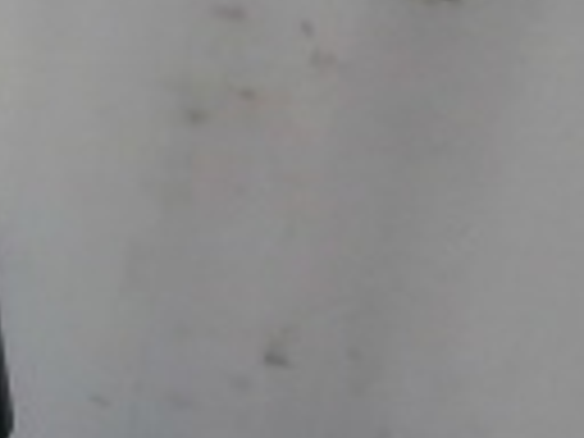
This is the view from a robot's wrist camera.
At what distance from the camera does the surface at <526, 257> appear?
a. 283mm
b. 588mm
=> a
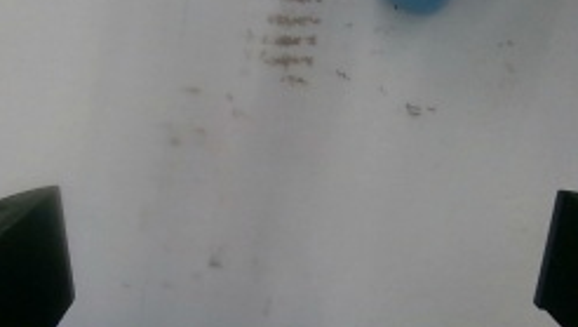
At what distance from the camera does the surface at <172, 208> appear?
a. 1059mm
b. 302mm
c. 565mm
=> b
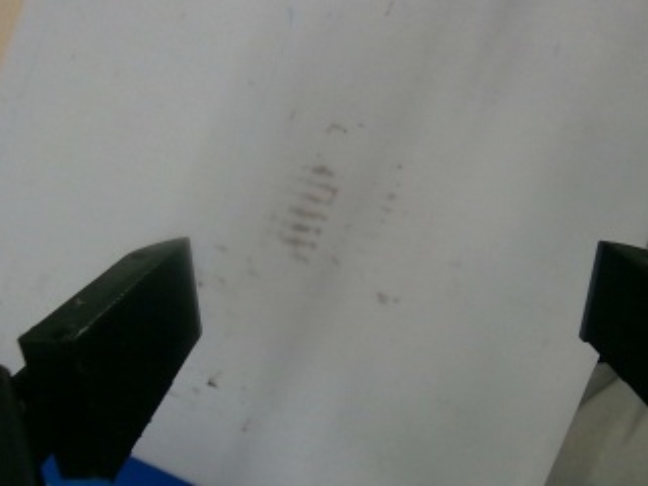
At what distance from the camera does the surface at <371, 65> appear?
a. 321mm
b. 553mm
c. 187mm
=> a
